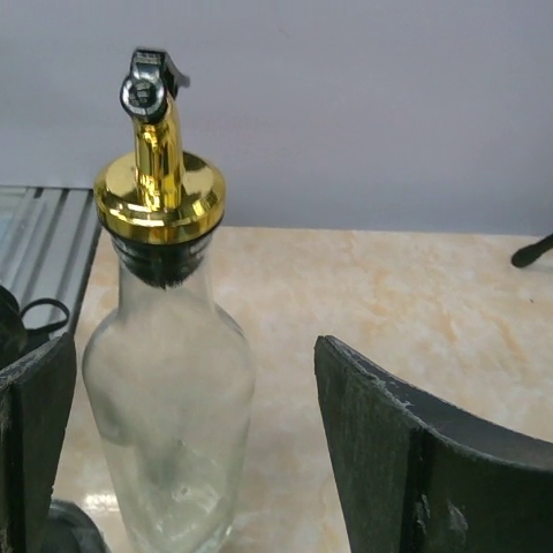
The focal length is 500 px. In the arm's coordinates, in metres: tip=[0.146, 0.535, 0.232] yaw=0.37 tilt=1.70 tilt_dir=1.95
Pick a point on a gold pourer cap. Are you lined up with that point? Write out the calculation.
Gold pourer cap: pixel (159, 187)
Going straight down, the gripper lands at: (190, 443)
Gap right in the picture: about -0.011 m
Gap up in the picture: about 0.011 m
Picture right, in the arm's axes = (cos(yaw), sin(yaw)) = (cos(0.37), sin(0.37)) = (0.932, 0.362)
Picture up, in the arm's axes = (-sin(yaw), cos(yaw)) = (-0.362, 0.932)
Move = gap right * picture right + gap up * picture up = -0.011 * (0.932, 0.362) + 0.011 * (-0.362, 0.932) = (-0.014, 0.006) m
New position = tip + move = (0.146, 0.535) + (-0.014, 0.006) = (0.132, 0.541) m
Distance to move = sqrt((-0.014)^2 + 0.006^2) = 0.015 m
Lined up (within 0.02 m)? 0.015 < 0.02, so yes
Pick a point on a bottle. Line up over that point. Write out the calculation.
Bottle: pixel (169, 371)
Going straight down, the gripper lands at: (190, 443)
Gap right in the picture: about -0.008 m
Gap up in the picture: about 0.009 m
Picture right, in the arm's axes = (cos(yaw), sin(yaw)) = (cos(0.37), sin(0.37)) = (0.932, 0.362)
Picture up, in the arm's axes = (-sin(yaw), cos(yaw)) = (-0.362, 0.932)
Move = gap right * picture right + gap up * picture up = -0.008 * (0.932, 0.362) + 0.009 * (-0.362, 0.932) = (-0.011, 0.005) m
New position = tip + move = (0.146, 0.535) + (-0.011, 0.005) = (0.135, 0.540) m
Distance to move = sqrt((-0.011)^2 + 0.005^2) = 0.012 m
Lined up before the move (within 0.02 m)? 0.012 < 0.02, so yes
